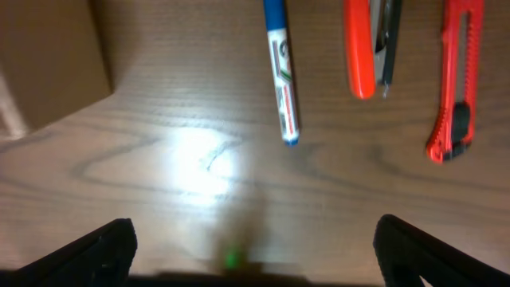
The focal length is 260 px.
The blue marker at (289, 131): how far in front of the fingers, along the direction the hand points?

That'd be 143 mm.

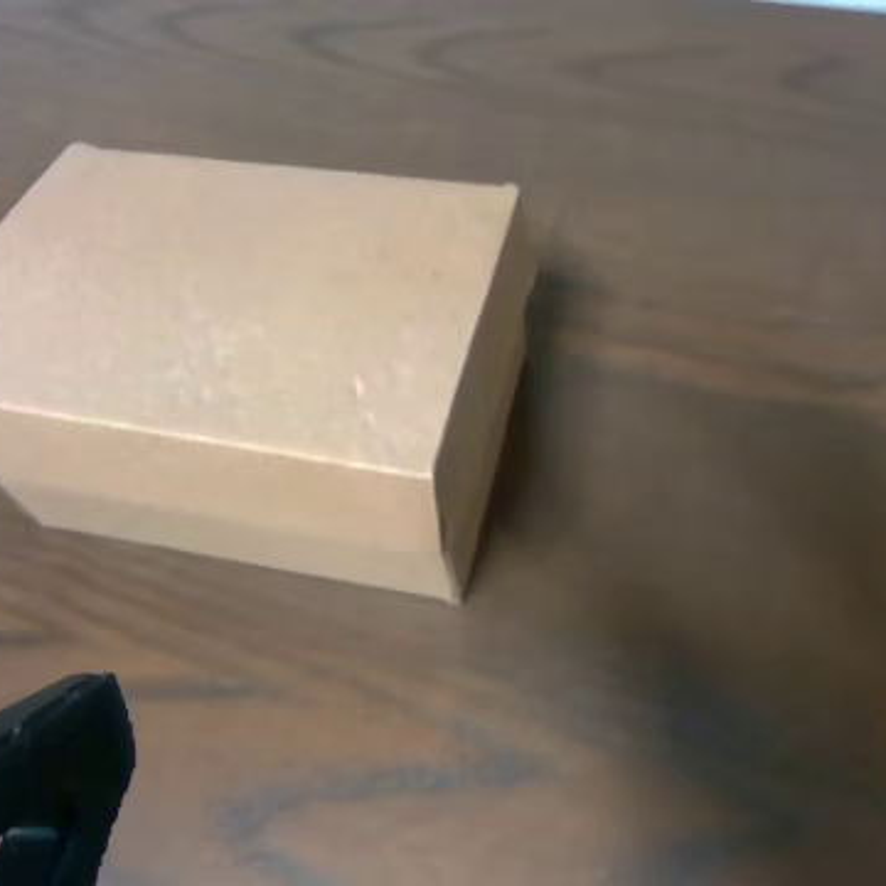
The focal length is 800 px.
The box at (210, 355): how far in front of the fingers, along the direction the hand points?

That'd be 174 mm.

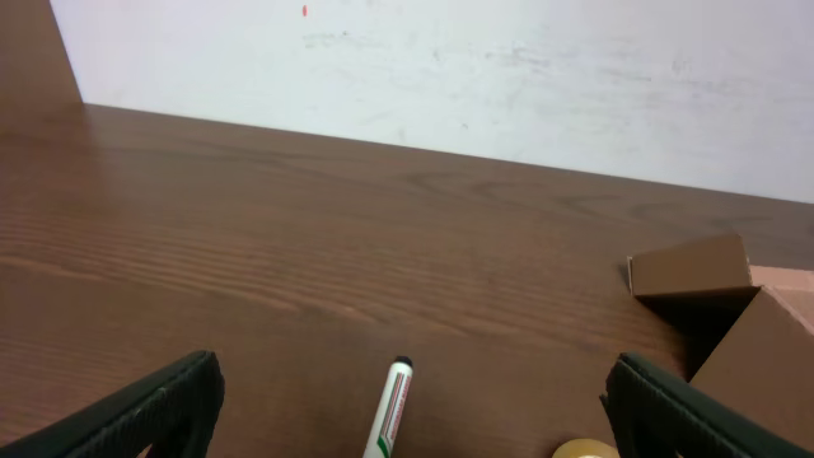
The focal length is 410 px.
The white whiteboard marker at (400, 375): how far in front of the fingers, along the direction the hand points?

That'd be 129 mm.

